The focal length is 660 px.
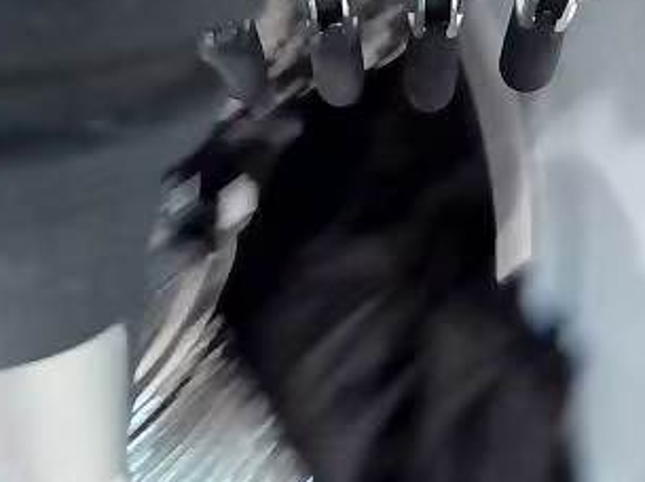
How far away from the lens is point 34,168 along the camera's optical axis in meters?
0.054

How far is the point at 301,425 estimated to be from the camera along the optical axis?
17.7 cm

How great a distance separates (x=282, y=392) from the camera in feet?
0.582

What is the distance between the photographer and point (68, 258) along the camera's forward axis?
0.195 feet

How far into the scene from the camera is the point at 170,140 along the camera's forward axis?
6.2cm

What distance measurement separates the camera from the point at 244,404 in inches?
6.87

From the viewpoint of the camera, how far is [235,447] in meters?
0.173

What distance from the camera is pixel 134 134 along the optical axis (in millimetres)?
59

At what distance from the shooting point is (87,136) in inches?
2.20

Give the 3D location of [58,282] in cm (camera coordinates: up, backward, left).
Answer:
(-0.4, -6.0, 2.3)

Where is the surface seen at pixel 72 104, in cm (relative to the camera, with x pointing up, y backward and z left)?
(1.0, -5.4, 1.9)

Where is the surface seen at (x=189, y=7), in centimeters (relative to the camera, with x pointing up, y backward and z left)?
(1.9, -5.7, 1.1)
